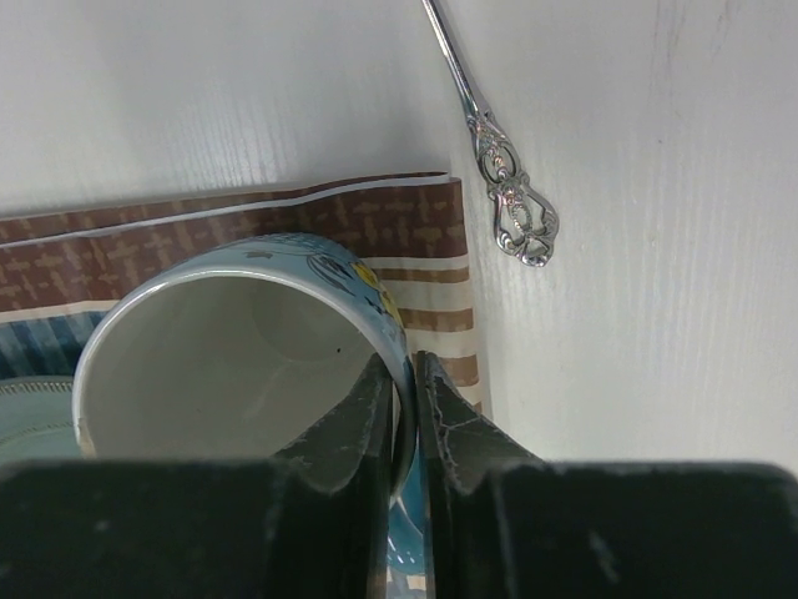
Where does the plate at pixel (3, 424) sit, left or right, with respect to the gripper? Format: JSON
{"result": "left"}
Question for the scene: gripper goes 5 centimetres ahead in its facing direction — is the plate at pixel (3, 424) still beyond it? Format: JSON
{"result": false}
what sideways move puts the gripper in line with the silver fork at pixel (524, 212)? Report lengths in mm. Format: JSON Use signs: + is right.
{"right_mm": 47}
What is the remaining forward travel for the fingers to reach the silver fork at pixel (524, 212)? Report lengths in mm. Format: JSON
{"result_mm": 81}
